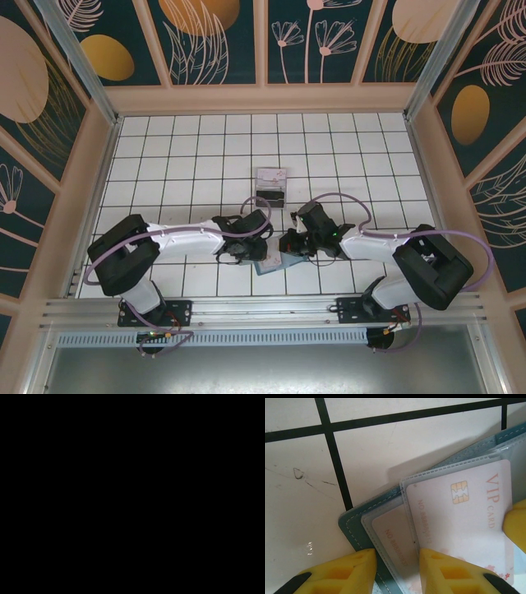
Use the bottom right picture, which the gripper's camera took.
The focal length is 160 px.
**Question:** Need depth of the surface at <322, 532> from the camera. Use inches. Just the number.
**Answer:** 3.3

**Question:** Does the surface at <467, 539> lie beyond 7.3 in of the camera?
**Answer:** No

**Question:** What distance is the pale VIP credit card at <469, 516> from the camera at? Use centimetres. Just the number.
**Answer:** 8.9

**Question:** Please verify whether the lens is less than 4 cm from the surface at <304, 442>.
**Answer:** No

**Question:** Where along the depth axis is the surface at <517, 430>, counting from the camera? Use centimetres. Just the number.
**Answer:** 9.3

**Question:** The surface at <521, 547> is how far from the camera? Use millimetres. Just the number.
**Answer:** 83

